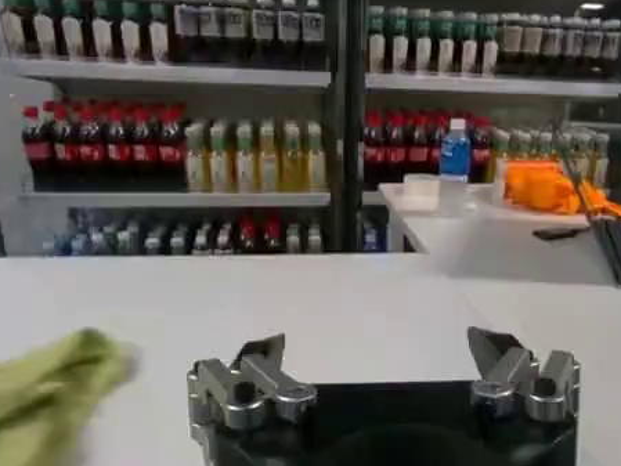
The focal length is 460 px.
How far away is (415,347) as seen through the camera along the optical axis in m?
0.469

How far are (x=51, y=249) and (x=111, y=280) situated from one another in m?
0.953

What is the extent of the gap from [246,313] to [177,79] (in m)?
1.010

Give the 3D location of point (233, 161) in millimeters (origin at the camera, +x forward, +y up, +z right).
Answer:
(1431, 216, -229)

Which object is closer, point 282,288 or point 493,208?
point 282,288

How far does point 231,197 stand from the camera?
1.407 m

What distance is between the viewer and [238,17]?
134.6cm

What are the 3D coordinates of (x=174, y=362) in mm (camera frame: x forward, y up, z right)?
(455, -125, -129)

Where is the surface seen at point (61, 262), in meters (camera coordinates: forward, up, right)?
(0.722, -0.044, -0.364)

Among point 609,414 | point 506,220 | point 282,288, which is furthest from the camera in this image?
point 506,220

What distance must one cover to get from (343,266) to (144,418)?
376 millimetres

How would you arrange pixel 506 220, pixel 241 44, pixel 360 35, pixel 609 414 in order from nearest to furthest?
pixel 609 414 < pixel 506 220 < pixel 360 35 < pixel 241 44

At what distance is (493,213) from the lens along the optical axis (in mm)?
996

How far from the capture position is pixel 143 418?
14.92 inches

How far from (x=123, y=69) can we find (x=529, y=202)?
1.129m

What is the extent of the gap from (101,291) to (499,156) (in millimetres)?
1250

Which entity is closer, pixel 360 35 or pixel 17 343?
pixel 17 343

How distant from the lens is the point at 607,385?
0.393 metres

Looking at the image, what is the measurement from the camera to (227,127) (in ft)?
4.778

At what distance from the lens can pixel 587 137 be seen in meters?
1.456

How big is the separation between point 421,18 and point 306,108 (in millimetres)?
523

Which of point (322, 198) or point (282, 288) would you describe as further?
point (322, 198)

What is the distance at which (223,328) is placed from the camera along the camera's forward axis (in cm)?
52.0
